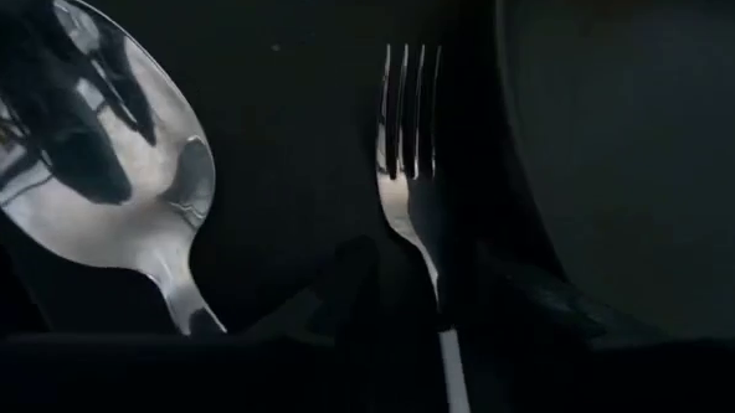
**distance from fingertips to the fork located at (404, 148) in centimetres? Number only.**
3.3

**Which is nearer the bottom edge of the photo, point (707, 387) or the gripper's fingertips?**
point (707, 387)

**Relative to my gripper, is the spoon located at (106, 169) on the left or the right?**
left

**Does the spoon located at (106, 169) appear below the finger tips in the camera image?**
no

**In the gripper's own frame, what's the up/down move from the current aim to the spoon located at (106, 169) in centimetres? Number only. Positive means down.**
-2.9

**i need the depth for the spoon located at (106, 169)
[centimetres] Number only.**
9.1

